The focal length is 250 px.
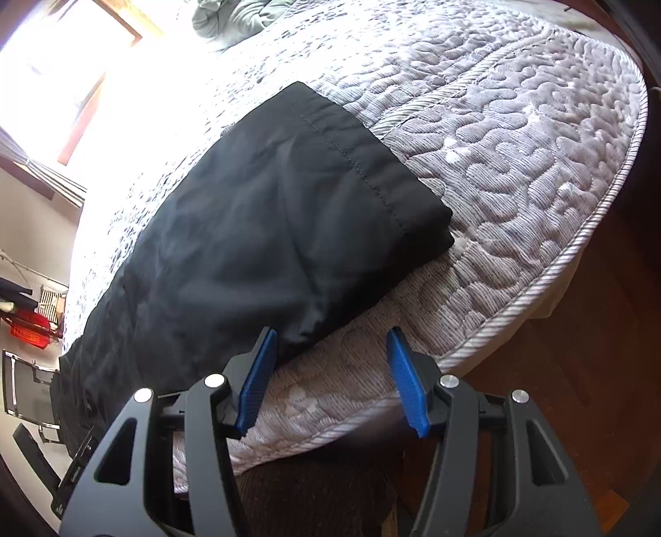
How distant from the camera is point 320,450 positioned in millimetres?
135

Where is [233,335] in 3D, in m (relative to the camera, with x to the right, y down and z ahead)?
(-0.056, 0.036, 0.134)

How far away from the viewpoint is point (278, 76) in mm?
257

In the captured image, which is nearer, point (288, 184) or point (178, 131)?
point (288, 184)

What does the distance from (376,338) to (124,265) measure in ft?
0.919

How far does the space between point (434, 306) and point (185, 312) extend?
0.153 meters

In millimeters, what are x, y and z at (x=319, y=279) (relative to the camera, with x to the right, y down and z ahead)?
(-6, 3, 120)

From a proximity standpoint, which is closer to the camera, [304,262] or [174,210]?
[304,262]

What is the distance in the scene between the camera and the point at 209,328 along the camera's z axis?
0.454ft

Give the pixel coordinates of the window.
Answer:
(70, 62)

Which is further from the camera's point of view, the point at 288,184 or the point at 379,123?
the point at 379,123

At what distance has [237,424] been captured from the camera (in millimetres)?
61

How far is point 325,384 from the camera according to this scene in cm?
13.0

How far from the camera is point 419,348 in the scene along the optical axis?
12.1 centimetres

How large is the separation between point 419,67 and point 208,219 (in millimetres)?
228

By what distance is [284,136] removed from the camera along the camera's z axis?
0.148 meters

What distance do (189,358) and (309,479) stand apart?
113 millimetres

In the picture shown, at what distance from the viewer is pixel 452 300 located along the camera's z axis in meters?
0.120
